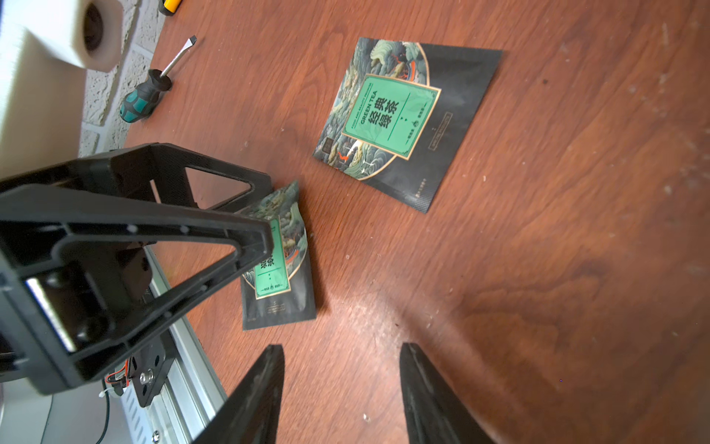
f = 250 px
Q1. How far away is the teal screwdriver seen at <139, 104> from the hand's fingertips?
A1. 41.2 cm.

